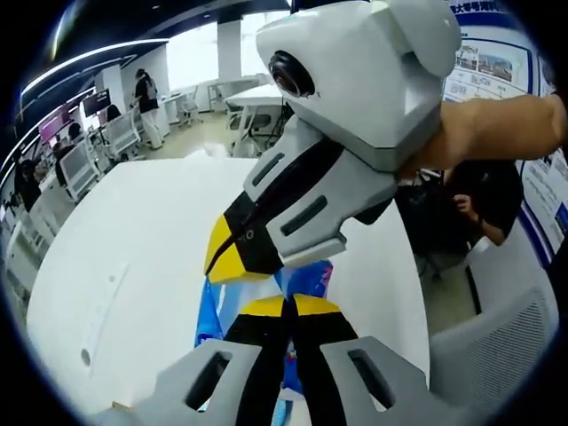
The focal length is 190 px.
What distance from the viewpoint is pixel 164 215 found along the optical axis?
15.00 inches

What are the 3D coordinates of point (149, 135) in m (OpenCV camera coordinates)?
(-2.577, -1.392, 2.500)

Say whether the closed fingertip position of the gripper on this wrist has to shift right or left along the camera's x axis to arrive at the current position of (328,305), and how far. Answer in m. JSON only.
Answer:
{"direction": "right", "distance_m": 0.022}

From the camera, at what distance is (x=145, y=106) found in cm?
209.2

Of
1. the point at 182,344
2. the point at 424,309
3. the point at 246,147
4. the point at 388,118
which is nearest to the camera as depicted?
the point at 388,118

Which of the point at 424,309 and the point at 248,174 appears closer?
the point at 248,174

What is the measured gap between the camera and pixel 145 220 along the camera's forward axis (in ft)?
1.20

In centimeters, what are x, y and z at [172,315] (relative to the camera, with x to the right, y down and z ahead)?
(-18.7, 16.4, 22.1)

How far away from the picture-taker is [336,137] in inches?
3.30

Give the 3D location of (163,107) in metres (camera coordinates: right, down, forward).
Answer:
(-2.534, -2.069, 2.683)

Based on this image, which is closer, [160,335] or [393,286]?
[160,335]

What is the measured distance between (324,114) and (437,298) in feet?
4.87

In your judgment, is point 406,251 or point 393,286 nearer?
point 393,286

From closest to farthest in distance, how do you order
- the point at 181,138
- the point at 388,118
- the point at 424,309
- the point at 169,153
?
the point at 388,118 → the point at 424,309 → the point at 169,153 → the point at 181,138

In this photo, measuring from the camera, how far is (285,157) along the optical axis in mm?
110

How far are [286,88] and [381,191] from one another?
0.192 ft

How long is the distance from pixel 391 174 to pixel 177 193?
1.666ft

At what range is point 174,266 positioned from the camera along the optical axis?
28.7cm

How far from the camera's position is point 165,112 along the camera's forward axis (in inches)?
109.45

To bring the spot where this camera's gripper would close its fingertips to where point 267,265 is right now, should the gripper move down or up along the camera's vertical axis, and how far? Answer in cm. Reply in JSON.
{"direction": "up", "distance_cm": 2.2}

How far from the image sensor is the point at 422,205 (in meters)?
0.64

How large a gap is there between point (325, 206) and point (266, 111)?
7.882 ft

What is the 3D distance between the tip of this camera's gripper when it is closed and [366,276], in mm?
217

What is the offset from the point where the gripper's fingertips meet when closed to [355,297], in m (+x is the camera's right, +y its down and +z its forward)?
(0.103, 0.083, 0.135)

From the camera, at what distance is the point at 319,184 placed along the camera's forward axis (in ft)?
0.29

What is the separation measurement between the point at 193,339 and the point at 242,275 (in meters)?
0.22

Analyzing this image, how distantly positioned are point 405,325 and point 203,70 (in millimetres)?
5462
